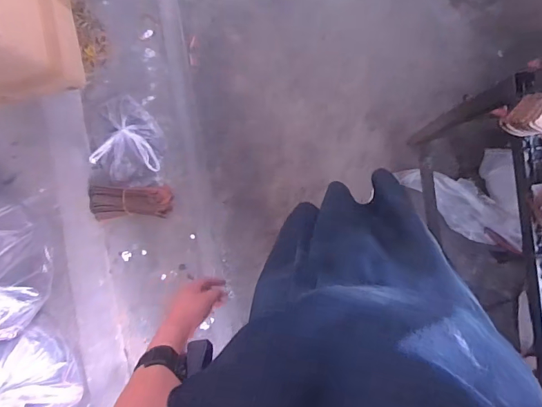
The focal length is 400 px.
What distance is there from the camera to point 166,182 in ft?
3.888

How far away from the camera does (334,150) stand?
52.53 inches

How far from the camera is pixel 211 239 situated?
1.291m

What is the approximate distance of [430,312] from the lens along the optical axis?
32.7 cm

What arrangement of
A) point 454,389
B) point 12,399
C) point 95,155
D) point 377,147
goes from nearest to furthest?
1. point 454,389
2. point 12,399
3. point 95,155
4. point 377,147

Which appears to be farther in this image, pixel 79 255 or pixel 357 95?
pixel 357 95

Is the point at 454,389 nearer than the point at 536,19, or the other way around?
the point at 454,389

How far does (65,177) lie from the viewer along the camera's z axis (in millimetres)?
1114

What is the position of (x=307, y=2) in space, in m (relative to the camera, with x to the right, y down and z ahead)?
(0.117, -0.629, 1.321)

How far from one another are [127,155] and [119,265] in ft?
1.082

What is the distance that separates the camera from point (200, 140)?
1353 mm

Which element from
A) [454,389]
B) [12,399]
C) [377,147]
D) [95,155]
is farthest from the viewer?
[377,147]

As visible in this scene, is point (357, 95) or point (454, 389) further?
point (357, 95)

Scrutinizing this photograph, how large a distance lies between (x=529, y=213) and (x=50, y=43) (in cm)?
101.1

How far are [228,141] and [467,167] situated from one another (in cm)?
76.7

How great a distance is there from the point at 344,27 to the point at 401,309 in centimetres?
117.2

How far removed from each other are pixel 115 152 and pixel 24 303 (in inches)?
17.56

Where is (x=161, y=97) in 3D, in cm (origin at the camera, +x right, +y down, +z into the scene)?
(-31.4, -30.2, 120.8)

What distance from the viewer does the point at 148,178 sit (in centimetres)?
120.1

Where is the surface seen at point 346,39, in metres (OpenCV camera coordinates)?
(0.240, -0.509, 1.300)

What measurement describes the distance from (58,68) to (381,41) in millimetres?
909

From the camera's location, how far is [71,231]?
3.755ft

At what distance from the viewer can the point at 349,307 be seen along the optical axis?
322mm
